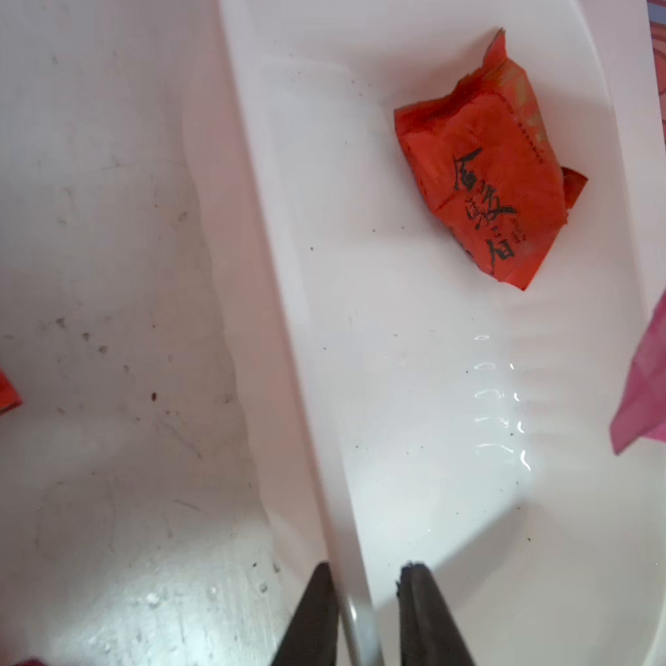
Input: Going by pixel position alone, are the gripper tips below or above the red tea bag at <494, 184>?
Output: The gripper tips appear below the red tea bag at <494, 184> in the camera image.
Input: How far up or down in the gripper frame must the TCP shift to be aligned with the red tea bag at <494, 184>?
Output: In the eye-in-hand camera, the up/down gap between the gripper's aim and the red tea bag at <494, 184> is 5.9 cm up.
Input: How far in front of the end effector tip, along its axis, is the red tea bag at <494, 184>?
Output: Only counting the approach direction, the red tea bag at <494, 184> is forward of the fingertip plane by 13.4 cm.
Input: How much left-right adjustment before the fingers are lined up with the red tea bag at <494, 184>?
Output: The lateral offset of the red tea bag at <494, 184> from the gripper fingertips is 5.4 cm to the right.
